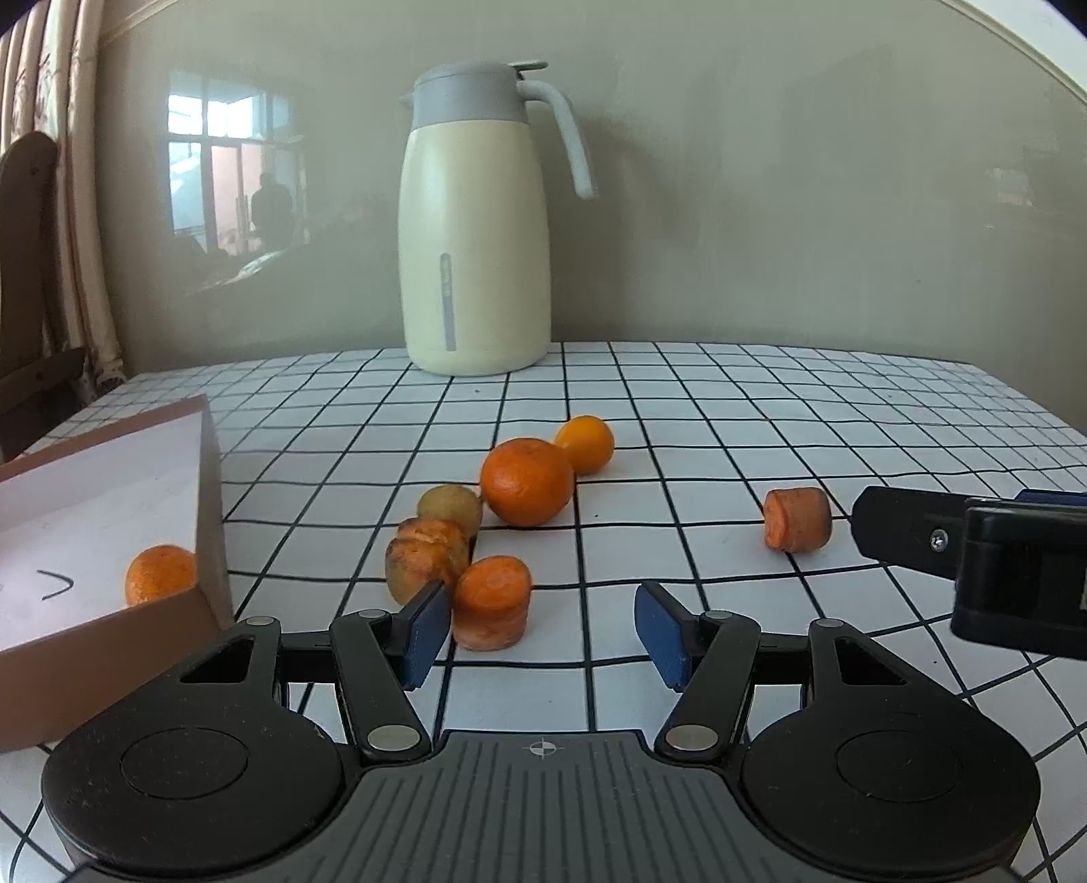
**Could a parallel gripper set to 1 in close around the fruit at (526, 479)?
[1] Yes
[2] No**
[2]

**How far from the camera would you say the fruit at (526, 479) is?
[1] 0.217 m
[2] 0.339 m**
[1]

